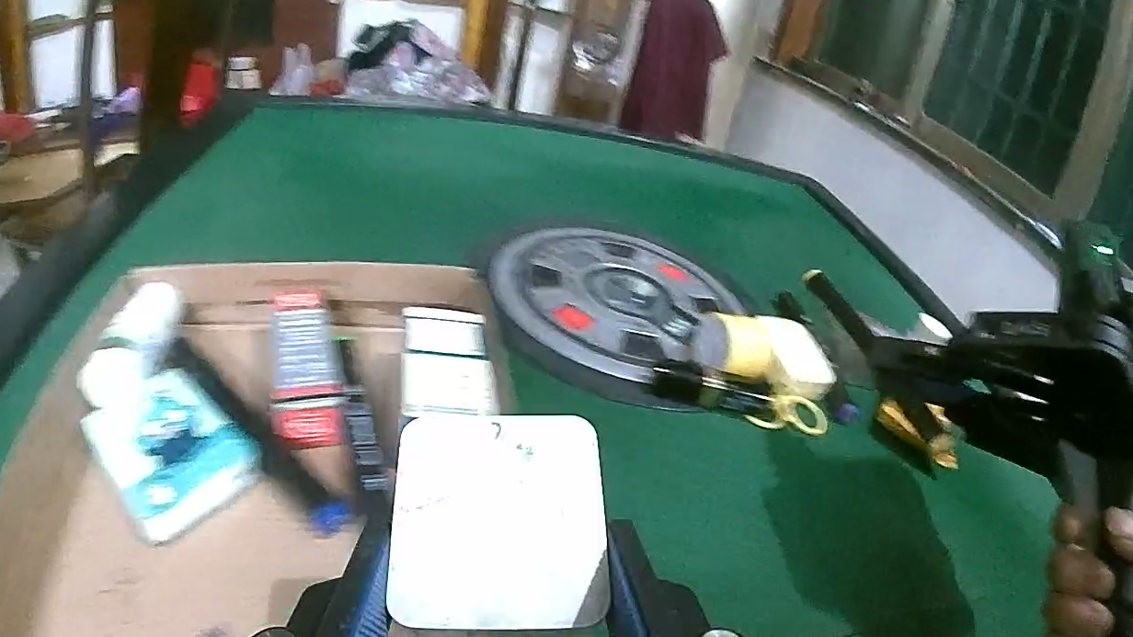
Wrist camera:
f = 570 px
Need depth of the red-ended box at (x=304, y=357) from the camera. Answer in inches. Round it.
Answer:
Somewhere near 9 inches.
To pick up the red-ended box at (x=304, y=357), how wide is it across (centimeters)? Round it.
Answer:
It measures about 3 centimeters.
